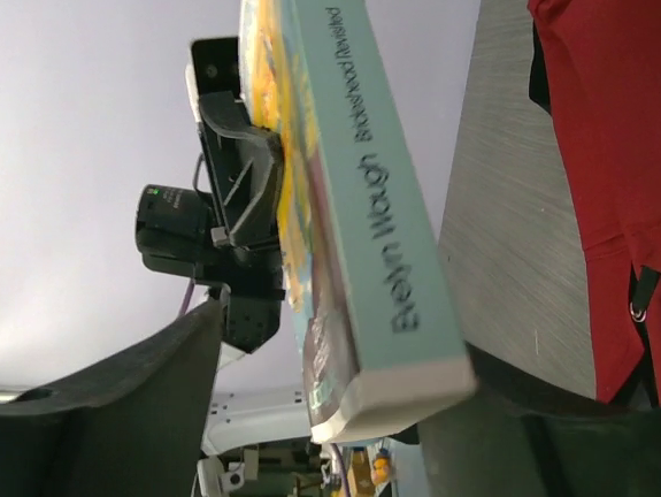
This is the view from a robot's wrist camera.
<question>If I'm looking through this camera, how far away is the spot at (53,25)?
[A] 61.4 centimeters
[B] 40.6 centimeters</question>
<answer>A</answer>
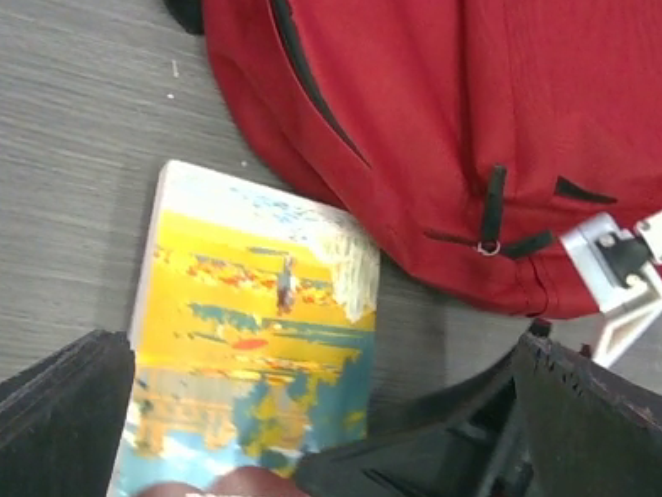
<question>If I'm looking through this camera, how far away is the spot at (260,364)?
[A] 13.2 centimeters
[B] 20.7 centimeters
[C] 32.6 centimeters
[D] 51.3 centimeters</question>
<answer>C</answer>
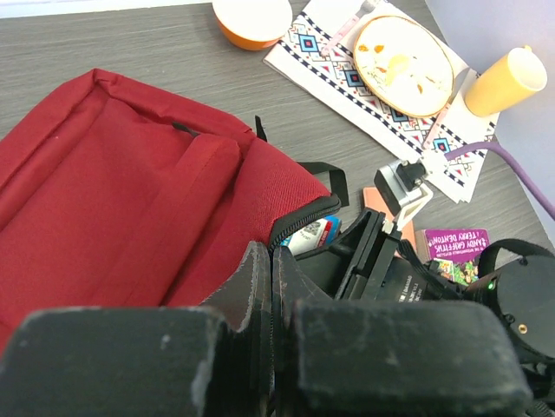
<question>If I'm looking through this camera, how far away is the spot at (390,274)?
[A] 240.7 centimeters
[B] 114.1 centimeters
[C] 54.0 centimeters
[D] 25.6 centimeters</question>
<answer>D</answer>
